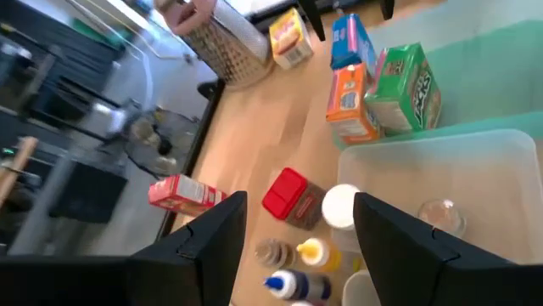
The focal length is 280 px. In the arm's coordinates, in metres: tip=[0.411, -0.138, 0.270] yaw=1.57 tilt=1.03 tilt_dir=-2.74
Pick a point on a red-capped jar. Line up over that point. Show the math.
Red-capped jar: at (288, 195)
Going straight down, the gripper lands at: (418, 282)
Error right in the image ≈ -0.118 m
Error up in the image ≈ 0.104 m
Image right, in the arm's axes = (cos(yaw), sin(yaw)) = (cos(1.57), sin(1.57)) = (0.001, 1.000)
Image up, in the arm's axes = (-sin(yaw), cos(yaw)) = (-1.000, 0.001)
Move = error right * image right + error up * image up = -0.118 * (0.001, 1.000) + 0.104 * (-1.000, 0.001) = (-0.104, -0.118) m
Goal = tip + move = (0.411, -0.138) + (-0.104, -0.118) = (0.307, -0.256) m
Distance to move = sqrt((-0.104)^2 + (-0.118)^2) = 0.157 m
Lined up to begin with (within 0.02 m)? 0.157 >= 0.02, so no
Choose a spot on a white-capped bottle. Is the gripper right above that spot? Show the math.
White-capped bottle: at (338, 206)
Going straight down, the gripper lands at: (418, 282)
Error right in the image ≈ -0.042 m
Error up in the image ≈ 0.062 m
Image right, in the arm's axes = (cos(yaw), sin(yaw)) = (cos(1.57), sin(1.57)) = (0.001, 1.000)
Image up, in the arm's axes = (-sin(yaw), cos(yaw)) = (-1.000, 0.001)
Move = error right * image right + error up * image up = -0.042 * (0.001, 1.000) + 0.062 * (-1.000, 0.001) = (-0.062, -0.042) m
Goal = tip + move = (0.411, -0.138) + (-0.062, -0.042) = (0.349, -0.180) m
Distance to move = sqrt((-0.062)^2 + (-0.042)^2) = 0.075 m
Lined up (within 0.02 m)? 0.075 >= 0.02, so no
